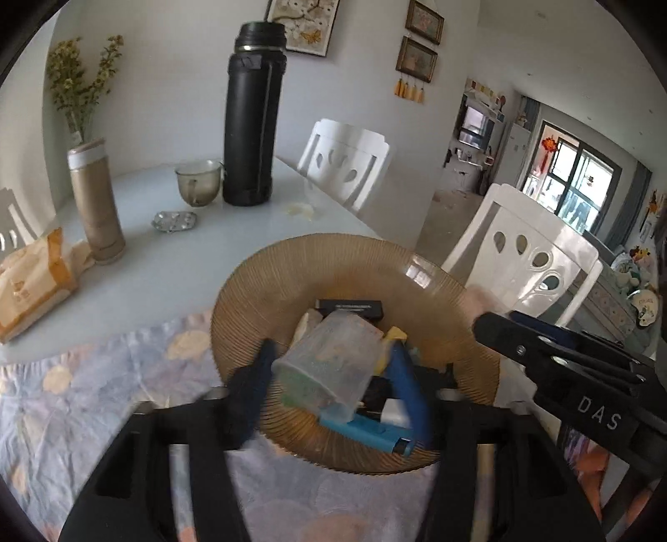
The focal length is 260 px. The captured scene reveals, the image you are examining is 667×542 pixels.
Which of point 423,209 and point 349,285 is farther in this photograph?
point 423,209

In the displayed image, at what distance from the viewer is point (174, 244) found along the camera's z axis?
36.6 centimetres

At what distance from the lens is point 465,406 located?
6.6cm

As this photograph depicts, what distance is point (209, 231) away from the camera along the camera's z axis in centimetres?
41.0

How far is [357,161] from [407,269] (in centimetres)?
47.7

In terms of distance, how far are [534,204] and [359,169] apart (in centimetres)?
47.5

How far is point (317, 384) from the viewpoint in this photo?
0.393ft

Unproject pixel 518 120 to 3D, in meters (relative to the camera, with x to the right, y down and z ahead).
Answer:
(3.731, -3.129, 3.307)

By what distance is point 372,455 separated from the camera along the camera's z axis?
0.152m

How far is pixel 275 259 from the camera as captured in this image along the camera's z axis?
0.272m

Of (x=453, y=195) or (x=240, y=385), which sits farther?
(x=453, y=195)

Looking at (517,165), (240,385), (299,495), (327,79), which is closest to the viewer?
(240,385)

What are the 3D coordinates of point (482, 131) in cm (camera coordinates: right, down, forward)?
(267.6, -258.2, 336.9)

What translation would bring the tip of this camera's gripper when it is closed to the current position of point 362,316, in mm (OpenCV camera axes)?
(36, 8, 158)

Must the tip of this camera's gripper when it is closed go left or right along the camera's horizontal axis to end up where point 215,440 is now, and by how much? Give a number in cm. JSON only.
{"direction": "left", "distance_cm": 3.1}

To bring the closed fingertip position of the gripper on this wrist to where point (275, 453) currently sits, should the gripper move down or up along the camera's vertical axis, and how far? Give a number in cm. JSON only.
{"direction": "down", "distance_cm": 11.1}

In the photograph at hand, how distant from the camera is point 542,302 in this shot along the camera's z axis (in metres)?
0.449

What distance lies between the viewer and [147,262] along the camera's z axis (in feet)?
1.047

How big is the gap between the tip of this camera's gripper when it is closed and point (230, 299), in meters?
0.121

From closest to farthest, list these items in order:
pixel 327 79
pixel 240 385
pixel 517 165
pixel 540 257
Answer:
pixel 240 385, pixel 540 257, pixel 327 79, pixel 517 165

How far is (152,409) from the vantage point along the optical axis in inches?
2.52

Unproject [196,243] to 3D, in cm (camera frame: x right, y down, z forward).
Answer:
(-22.1, -5.8, 37.8)

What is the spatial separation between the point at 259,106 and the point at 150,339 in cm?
39.9

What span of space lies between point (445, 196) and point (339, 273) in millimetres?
4018

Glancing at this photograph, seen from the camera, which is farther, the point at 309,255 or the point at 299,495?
the point at 309,255

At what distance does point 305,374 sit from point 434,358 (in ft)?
0.624

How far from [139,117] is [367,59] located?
89.9 cm
